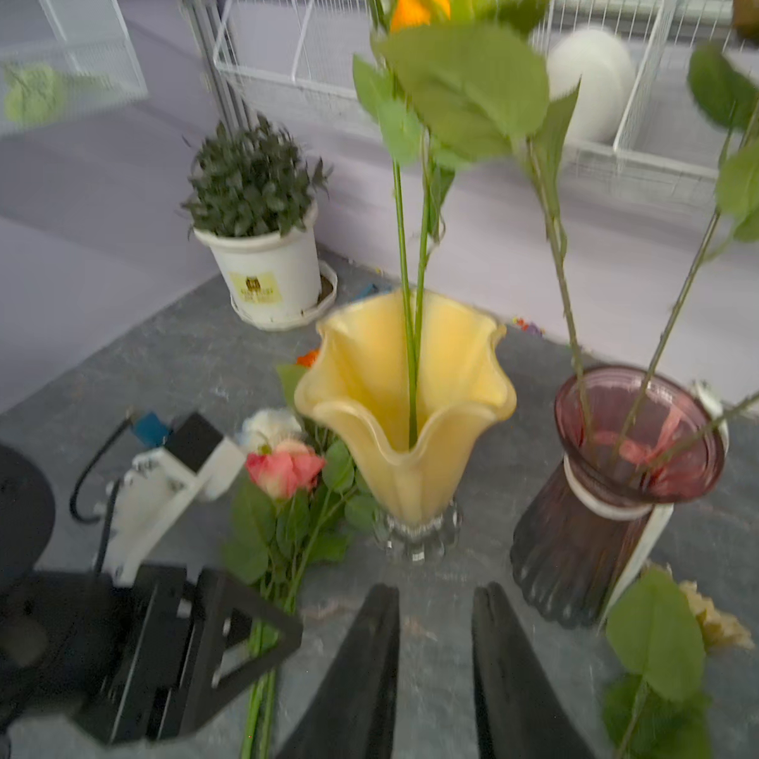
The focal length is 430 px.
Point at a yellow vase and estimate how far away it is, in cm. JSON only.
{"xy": [363, 372], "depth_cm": 32.3}
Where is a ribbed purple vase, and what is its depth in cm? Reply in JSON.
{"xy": [574, 546], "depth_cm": 31.3}
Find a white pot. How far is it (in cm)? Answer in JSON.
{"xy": [271, 264], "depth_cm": 57.2}
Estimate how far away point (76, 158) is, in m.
0.57
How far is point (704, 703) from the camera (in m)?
0.34
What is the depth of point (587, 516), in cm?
29.0
